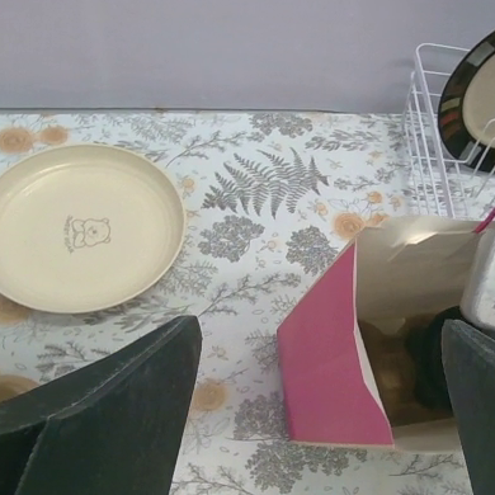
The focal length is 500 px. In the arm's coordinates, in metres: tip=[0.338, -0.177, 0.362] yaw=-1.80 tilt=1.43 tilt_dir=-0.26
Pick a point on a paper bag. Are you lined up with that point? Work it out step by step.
Paper bag: at (405, 267)
Going straight down, the gripper lands at: (227, 487)
Offset right in the picture ≈ 0.098 m
Offset up in the picture ≈ 0.127 m
Picture right, in the arm's axes = (cos(yaw), sin(yaw)) = (cos(-1.80), sin(-1.80)) = (-0.227, -0.974)
Picture up, in the arm's axes = (-sin(yaw), cos(yaw)) = (0.974, -0.227)
Move = offset right × picture right + offset up × picture up = 0.098 × (-0.227, -0.974) + 0.127 × (0.974, -0.227) = (0.101, -0.124) m
New position = tip + move = (0.338, -0.177) + (0.101, -0.124) = (0.439, -0.301) m
Distance to move = √(0.101² + (-0.124)²) = 0.160 m
Lined up (within 0.02 m)? 0.160 ≥ 0.02, so no
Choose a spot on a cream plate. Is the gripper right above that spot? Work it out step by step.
Cream plate: at (78, 227)
Going straight down, the gripper lands at: (227, 487)
Offset right in the picture ≈ -0.179 m
Offset up in the picture ≈ 0.238 m
Picture right, in the arm's axes = (cos(yaw), sin(yaw)) = (cos(-1.80), sin(-1.80)) = (-0.227, -0.974)
Picture up, in the arm's axes = (-sin(yaw), cos(yaw)) = (0.974, -0.227)
Move = offset right × picture right + offset up × picture up = -0.179 × (-0.227, -0.974) + 0.238 × (0.974, -0.227) = (0.272, 0.120) m
New position = tip + move = (0.338, -0.177) + (0.272, 0.120) = (0.610, -0.057) m
Distance to move = √(0.272² + 0.120²) = 0.297 m
Lined up (within 0.02 m)? 0.297 ≥ 0.02, so no
